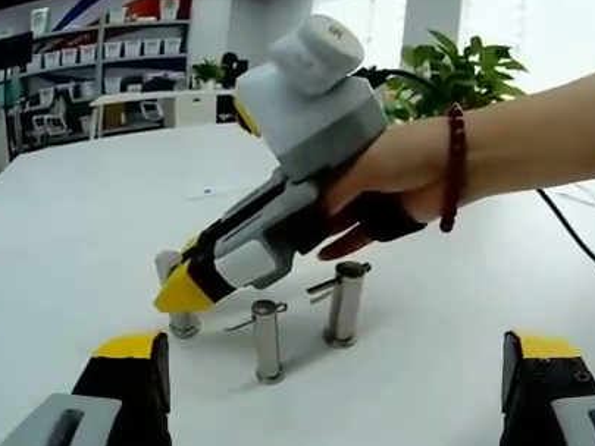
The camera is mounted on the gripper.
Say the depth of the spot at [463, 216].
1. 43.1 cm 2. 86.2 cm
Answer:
1
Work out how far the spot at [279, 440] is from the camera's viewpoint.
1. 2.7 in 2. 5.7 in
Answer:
2
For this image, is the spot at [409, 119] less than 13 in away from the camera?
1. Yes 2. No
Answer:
2
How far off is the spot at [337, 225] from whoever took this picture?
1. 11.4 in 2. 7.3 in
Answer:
2
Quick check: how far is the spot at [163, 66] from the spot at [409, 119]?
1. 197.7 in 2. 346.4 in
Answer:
1
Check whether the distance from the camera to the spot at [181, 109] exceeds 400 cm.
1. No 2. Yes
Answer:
1
